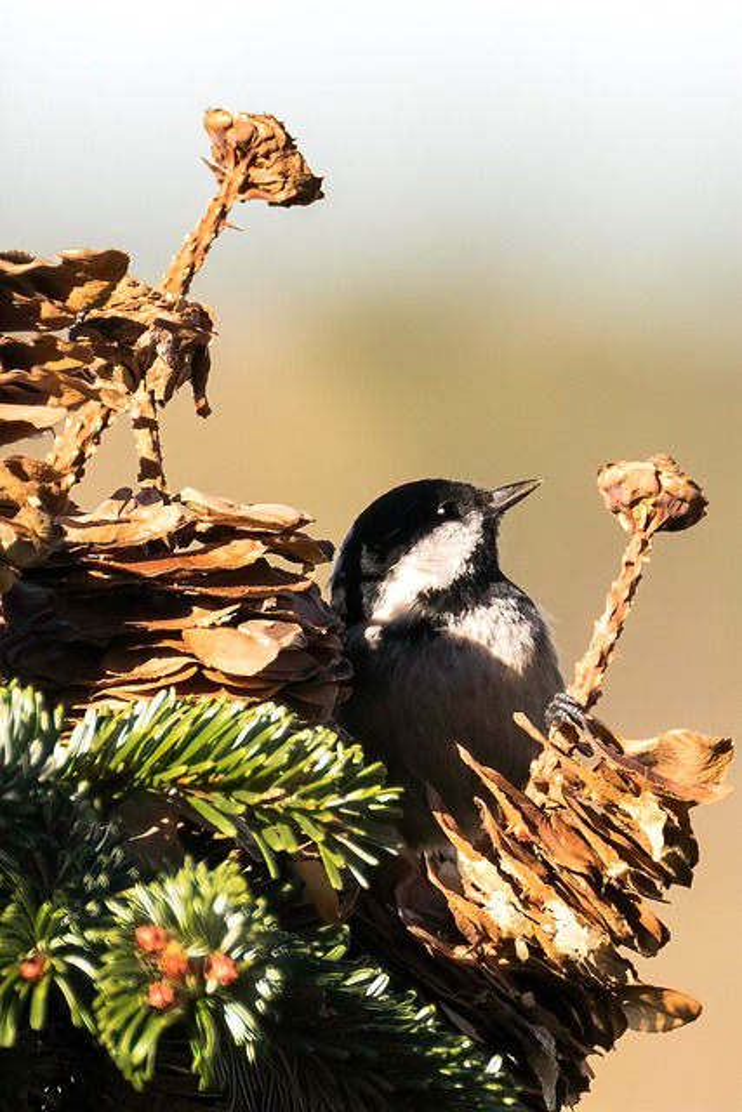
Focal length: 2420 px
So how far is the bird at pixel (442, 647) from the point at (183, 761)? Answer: 129 millimeters
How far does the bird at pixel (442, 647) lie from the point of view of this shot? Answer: 305 millimeters
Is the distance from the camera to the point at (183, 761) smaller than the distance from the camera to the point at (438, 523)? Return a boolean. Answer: true
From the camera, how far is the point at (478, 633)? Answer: 314 millimeters
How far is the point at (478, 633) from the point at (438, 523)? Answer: 25 millimeters
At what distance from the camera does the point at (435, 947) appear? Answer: 204 millimeters
